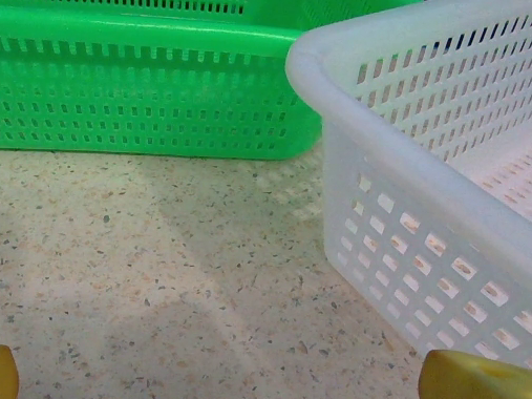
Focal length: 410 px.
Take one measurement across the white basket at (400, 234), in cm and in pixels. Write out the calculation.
Actual size ≈ 14.8 cm
Edge pixels: (416, 5), (416, 349)
Apparent size = 349 - 5 = 344 px
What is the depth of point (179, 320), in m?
0.185
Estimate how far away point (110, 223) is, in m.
0.221
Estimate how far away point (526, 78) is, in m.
0.261
